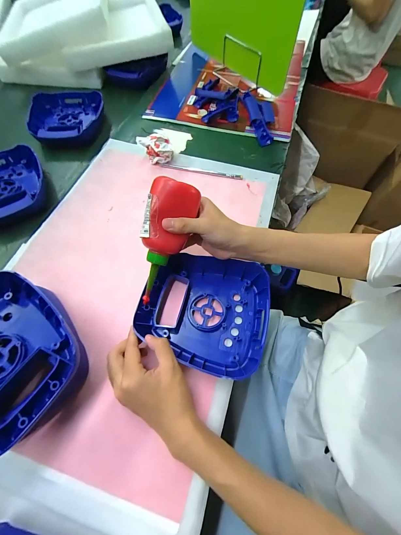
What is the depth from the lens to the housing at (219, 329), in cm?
36.0
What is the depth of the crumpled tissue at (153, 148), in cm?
51.3
